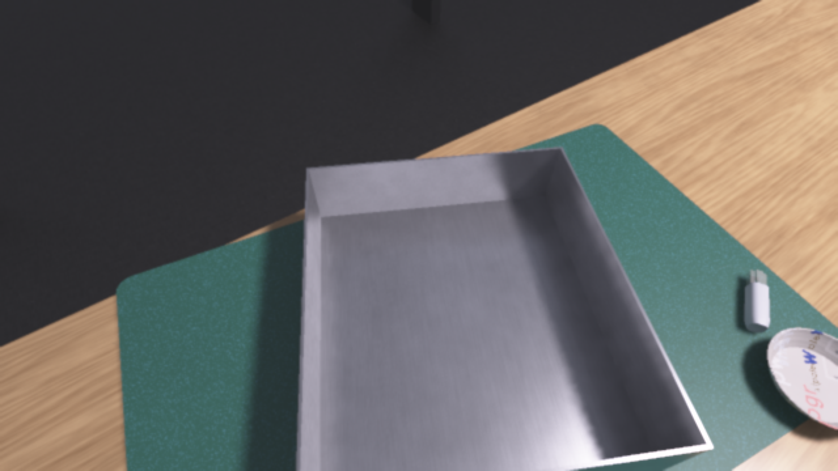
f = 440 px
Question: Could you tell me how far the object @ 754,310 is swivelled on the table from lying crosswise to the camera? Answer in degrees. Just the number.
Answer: 65

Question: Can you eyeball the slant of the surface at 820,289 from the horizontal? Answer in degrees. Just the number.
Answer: 0

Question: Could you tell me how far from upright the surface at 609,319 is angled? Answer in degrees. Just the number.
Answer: 0

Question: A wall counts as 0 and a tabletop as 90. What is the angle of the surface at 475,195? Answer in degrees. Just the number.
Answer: 1

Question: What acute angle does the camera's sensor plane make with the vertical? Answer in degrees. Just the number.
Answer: 52

